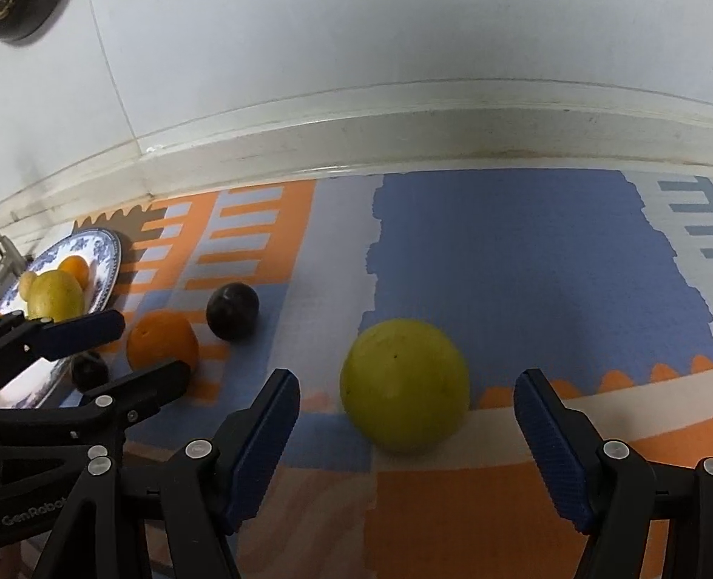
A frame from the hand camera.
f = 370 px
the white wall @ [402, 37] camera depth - 22.4cm
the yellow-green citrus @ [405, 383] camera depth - 11.5cm
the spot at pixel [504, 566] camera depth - 9.8cm
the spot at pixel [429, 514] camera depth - 11.8cm
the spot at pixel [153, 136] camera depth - 30.0cm
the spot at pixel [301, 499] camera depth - 13.0cm
